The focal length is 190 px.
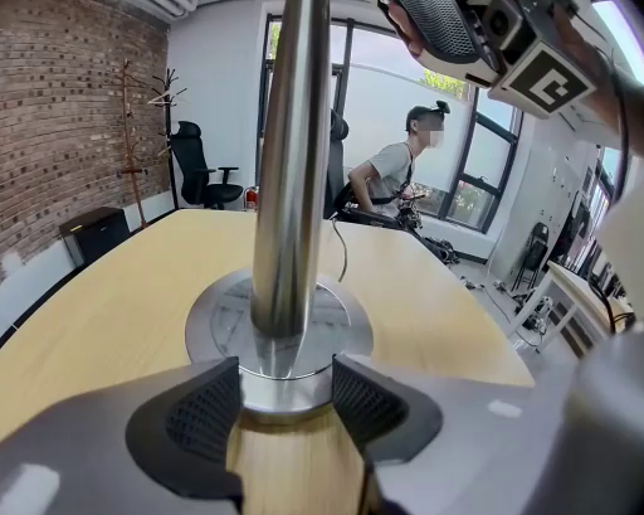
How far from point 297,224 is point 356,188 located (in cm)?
102.1

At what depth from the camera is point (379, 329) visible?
0.19 m

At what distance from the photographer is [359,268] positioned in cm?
28.7

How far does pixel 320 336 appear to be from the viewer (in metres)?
0.13

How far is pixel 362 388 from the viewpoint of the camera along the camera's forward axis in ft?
0.24

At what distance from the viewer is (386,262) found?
1.054 feet

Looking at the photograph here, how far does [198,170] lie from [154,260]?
160.4cm

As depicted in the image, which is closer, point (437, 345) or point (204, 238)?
point (437, 345)

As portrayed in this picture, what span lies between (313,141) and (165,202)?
9.123 ft

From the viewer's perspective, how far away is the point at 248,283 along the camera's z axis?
0.16 metres

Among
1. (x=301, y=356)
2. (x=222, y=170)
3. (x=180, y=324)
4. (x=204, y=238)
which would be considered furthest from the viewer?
(x=222, y=170)

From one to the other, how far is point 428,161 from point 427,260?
99.24 inches

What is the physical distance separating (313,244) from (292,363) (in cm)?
7.3

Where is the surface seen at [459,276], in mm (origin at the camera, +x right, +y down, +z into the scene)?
(1681, 209, 2116)

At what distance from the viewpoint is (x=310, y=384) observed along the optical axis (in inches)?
3.88

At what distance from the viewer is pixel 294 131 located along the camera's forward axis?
7.9cm

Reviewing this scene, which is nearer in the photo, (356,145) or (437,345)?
(437,345)

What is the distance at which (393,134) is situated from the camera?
206.6 cm

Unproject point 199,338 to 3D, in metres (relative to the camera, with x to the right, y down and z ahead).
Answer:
(-0.081, 0.055, 0.103)

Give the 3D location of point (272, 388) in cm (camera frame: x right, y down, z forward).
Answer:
(-2.6, 7.5, 9.1)

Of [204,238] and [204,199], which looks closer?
[204,238]

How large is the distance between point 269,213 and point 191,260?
0.21 meters

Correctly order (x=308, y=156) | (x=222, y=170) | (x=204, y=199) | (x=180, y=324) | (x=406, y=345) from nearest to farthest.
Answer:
(x=308, y=156), (x=180, y=324), (x=406, y=345), (x=204, y=199), (x=222, y=170)
